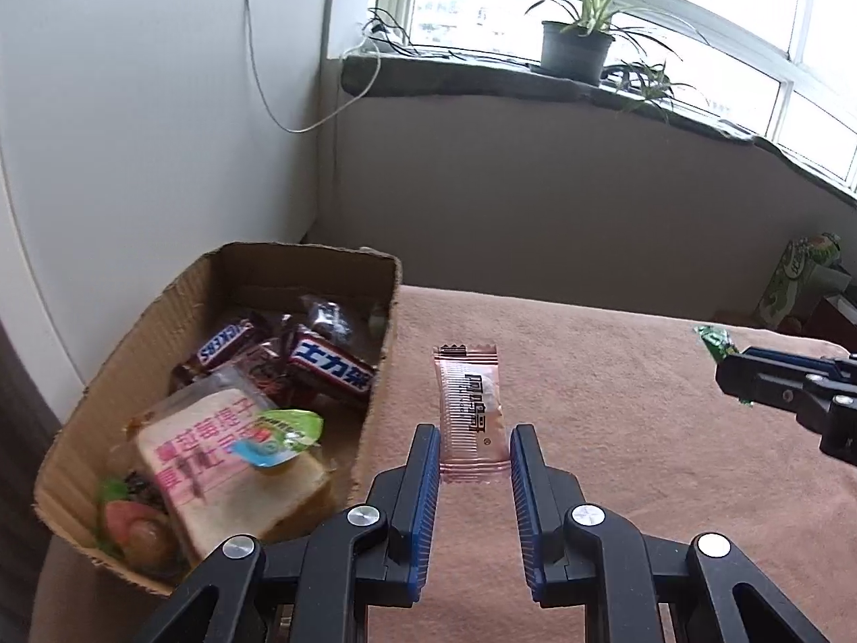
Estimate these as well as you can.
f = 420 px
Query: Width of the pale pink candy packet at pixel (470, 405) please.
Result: That'd be about 2.0 cm.
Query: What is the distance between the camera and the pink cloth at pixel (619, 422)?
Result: The pink cloth at pixel (619, 422) sits about 29.3 cm away.
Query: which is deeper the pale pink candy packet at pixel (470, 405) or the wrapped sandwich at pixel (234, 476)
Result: The wrapped sandwich is deeper.
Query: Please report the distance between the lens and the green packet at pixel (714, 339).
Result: I'd say 17.2 cm.
